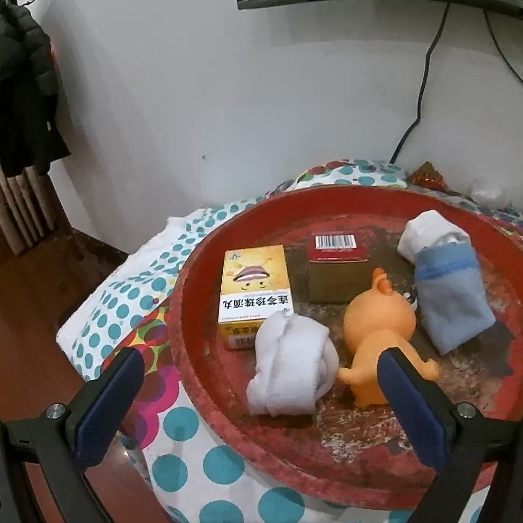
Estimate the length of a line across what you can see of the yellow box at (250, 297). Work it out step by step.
True size ~ 5.1 cm
Endpoints: (219, 301), (291, 293)
Size in the image = sqrt((291 - 219)**2 + (301 - 293)**2) = 72 px
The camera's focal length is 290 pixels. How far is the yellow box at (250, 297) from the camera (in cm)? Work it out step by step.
Depth = focal length * true size / size in the image = 290 * 5.1 / 72 = 20.5 cm
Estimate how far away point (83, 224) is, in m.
1.562
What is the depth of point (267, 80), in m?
0.455
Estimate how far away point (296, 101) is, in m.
0.453
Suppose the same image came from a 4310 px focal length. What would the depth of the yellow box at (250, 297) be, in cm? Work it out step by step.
Depth = focal length * true size / size in the image = 4310 * 5.1 / 72 = 305.3 cm
